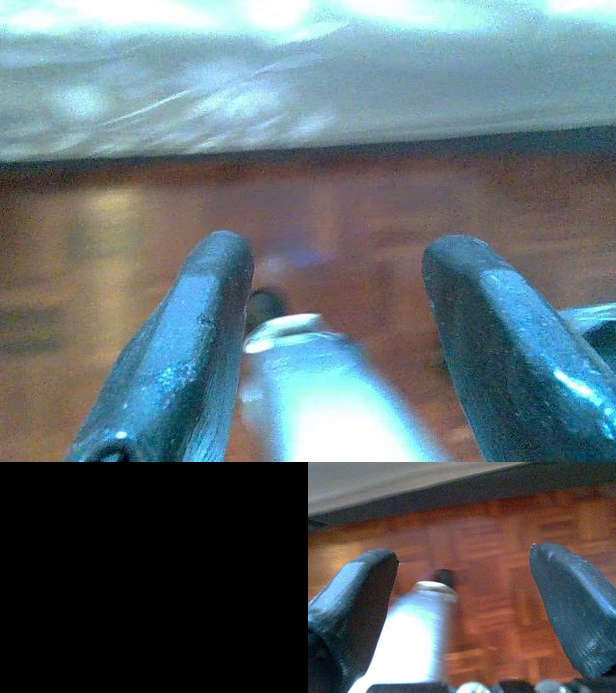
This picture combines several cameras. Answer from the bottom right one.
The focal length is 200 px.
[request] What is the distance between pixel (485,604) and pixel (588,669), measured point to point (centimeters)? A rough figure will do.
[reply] 62 cm.
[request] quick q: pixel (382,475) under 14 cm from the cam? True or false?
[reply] False.
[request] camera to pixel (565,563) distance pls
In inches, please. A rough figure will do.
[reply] 3 in.
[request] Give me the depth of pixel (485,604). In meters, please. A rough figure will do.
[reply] 0.68 m.
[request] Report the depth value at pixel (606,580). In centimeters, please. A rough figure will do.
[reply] 6 cm.
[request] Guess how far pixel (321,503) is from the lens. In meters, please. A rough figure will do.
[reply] 0.39 m.
